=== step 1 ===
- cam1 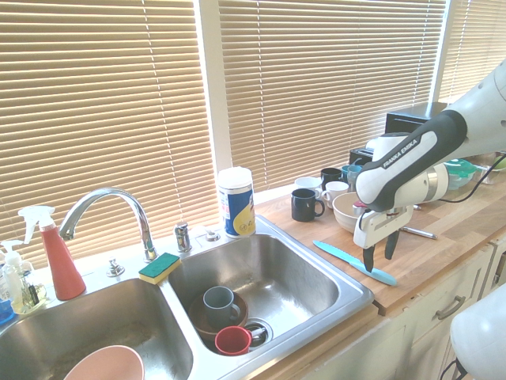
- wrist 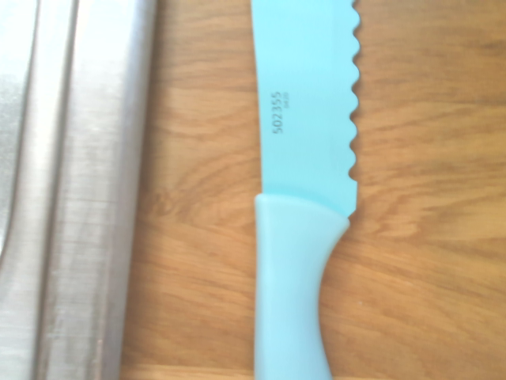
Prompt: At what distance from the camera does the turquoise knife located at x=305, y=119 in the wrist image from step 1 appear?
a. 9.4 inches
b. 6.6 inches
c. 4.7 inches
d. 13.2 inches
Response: b.

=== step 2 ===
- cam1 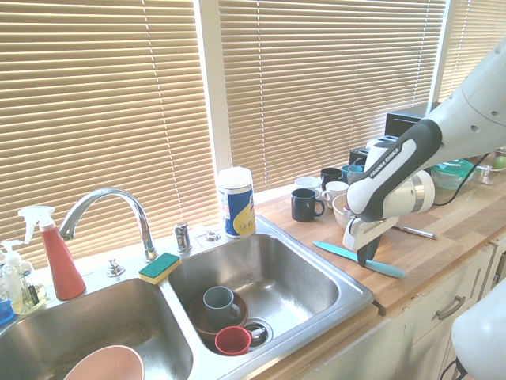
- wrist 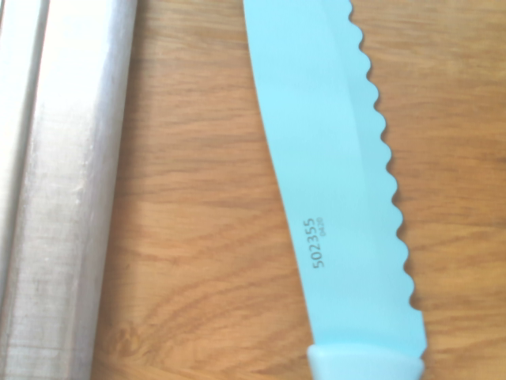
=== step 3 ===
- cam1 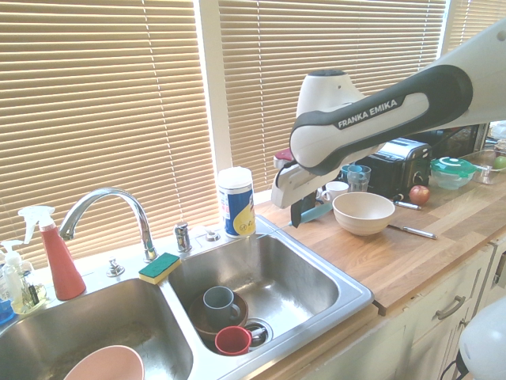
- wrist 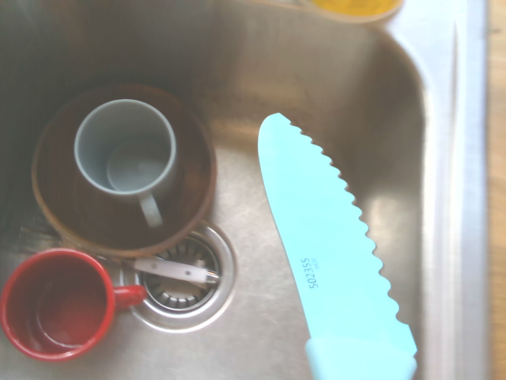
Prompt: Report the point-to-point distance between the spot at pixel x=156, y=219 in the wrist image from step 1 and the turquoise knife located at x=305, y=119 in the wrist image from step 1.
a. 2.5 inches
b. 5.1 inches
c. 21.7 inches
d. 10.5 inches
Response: a.

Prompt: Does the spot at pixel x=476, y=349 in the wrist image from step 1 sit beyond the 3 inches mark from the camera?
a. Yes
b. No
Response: a.

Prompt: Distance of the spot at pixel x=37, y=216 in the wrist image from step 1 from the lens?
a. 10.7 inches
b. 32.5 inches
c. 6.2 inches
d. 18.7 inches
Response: c.

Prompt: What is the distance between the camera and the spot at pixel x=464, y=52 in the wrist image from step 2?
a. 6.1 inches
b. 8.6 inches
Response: a.

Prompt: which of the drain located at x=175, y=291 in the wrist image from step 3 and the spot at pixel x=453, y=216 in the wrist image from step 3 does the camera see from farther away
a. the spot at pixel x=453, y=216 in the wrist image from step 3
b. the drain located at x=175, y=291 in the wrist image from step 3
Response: b.

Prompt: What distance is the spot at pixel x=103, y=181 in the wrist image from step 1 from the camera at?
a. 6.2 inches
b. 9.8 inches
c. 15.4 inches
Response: a.

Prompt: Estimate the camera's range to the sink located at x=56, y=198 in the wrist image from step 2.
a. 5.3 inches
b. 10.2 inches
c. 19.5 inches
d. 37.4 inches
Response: a.

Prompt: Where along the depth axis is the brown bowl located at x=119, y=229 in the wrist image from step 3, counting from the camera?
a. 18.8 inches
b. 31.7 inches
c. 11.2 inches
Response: a.

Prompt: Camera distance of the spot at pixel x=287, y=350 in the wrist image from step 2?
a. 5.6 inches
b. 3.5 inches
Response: a.

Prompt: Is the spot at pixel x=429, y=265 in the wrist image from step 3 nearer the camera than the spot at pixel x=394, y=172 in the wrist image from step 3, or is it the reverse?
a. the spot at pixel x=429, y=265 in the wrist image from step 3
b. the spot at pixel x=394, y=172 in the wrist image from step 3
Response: a.

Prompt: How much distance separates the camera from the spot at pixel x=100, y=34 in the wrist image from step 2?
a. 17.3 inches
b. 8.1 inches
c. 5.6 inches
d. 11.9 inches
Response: c.

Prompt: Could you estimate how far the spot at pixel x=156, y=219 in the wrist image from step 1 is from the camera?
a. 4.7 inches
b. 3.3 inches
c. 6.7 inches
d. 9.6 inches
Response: c.

